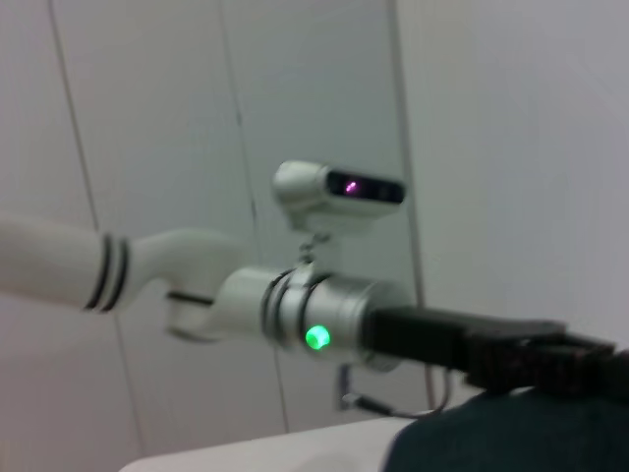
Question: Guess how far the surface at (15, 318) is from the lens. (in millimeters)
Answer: 1475 mm

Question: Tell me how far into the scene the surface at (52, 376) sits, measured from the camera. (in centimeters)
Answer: 150.3 cm

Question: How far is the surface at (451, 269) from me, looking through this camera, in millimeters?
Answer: 984 mm

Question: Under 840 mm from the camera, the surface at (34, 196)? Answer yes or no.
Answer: No

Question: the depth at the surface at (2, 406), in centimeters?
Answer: 153.7 cm

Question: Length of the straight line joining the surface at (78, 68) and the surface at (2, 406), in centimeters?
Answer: 92.2 cm

